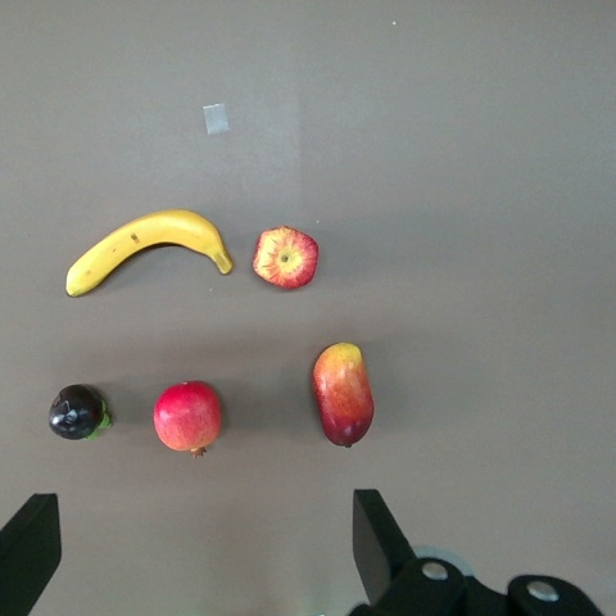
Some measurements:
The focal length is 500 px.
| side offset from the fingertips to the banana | 5.5 centimeters left |
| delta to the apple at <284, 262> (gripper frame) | 5.4 centimeters right / 8.4 centimeters up / 36.2 centimeters forward |
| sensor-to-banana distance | 53.7 centimeters |
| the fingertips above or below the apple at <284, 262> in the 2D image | below |
